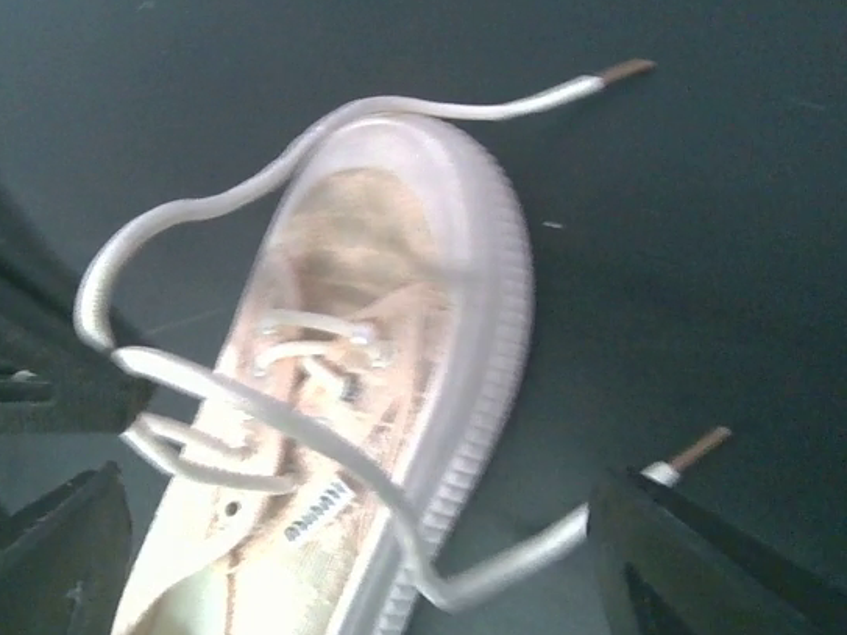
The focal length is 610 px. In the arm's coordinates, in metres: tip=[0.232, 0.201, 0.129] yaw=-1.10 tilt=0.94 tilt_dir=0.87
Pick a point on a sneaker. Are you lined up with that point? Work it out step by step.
Sneaker: pixel (359, 387)
Where the gripper would land if lowered straight down: (539, 516)
Offset right in the picture ≈ -0.040 m
Offset up in the picture ≈ 0.037 m
Picture right, in the arm's axes = (cos(yaw), sin(yaw)) = (cos(-1.10), sin(-1.10)) = (0.454, -0.891)
Picture up, in the arm's axes = (-sin(yaw), cos(yaw)) = (0.891, 0.454)
Move = offset right × picture right + offset up × picture up = -0.040 × (0.454, -0.891) + 0.037 × (0.891, 0.454) = (0.015, 0.052) m
New position = tip + move = (0.232, 0.201) + (0.015, 0.052) = (0.247, 0.253) m
Length of the move = √(0.015² + 0.052²) = 0.054 m
Lined up (within 0.02 m)? 0.054 ≥ 0.02, so no
